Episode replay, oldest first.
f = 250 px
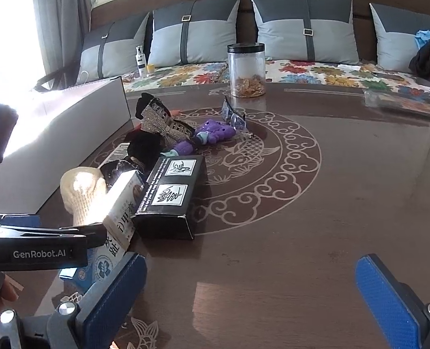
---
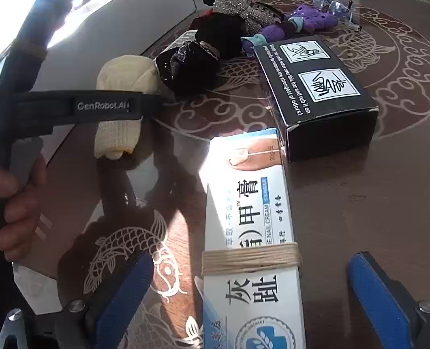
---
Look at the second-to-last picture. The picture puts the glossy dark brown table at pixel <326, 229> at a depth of 21.6 cm.
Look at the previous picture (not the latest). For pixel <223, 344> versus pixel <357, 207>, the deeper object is pixel <357, 207>.
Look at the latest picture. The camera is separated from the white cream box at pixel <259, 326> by 8.1 cm.
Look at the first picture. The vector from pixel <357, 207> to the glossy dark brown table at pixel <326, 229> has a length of 4.8 cm.
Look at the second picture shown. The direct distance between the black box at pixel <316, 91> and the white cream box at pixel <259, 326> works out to 12.4 cm.
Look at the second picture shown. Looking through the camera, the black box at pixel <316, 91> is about 13.0 cm away.
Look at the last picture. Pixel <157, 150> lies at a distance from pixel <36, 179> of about 9.7 cm.
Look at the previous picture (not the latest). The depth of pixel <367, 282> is 8.4 cm.
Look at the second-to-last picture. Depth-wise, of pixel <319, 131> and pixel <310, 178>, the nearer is pixel <310, 178>.
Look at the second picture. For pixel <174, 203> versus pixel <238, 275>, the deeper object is pixel <174, 203>.
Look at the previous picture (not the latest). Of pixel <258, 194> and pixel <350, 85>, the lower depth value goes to pixel <258, 194>.
